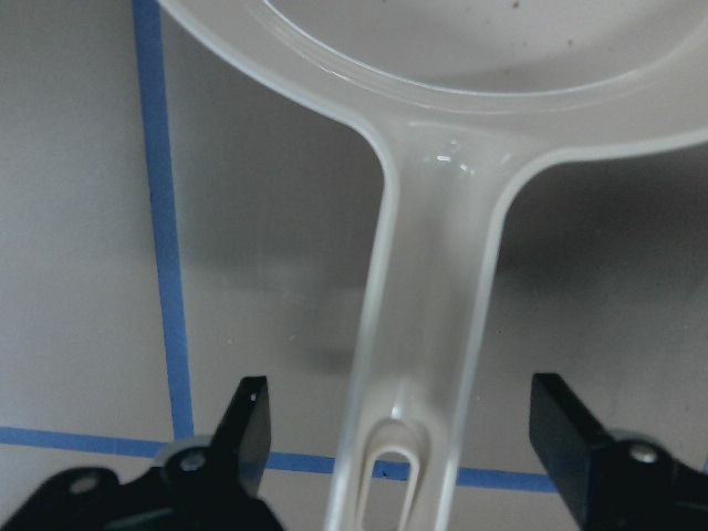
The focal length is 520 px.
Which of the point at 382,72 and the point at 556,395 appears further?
the point at 382,72

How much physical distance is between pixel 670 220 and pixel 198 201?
180 millimetres

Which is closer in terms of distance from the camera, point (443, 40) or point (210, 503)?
point (210, 503)

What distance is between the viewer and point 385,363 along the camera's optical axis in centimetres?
18.6

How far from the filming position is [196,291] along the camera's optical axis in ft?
0.705

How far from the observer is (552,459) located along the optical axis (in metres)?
0.128

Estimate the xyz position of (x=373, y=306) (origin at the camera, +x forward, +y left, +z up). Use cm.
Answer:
(18.1, -0.4, -1.5)

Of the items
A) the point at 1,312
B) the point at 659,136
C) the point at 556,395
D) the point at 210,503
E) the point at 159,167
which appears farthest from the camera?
the point at 1,312

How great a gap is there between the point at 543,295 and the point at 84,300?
0.626 ft

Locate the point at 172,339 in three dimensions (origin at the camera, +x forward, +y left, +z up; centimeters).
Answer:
(22.3, 8.2, -3.2)

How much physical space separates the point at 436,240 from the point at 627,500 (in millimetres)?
101

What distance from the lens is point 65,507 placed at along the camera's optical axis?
0.090 metres

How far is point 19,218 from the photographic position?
21.0 cm

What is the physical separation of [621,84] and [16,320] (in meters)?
0.260

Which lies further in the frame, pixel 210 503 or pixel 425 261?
pixel 425 261

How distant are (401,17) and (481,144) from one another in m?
0.052

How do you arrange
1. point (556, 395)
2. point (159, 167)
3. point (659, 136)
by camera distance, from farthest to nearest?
1. point (159, 167)
2. point (659, 136)
3. point (556, 395)

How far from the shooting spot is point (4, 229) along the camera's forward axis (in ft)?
0.696

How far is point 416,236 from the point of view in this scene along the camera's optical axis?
176 mm

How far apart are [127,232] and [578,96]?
0.178 m

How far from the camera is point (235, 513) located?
87 mm

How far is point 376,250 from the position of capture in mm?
175

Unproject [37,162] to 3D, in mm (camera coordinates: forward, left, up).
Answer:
(202, 128, 40)
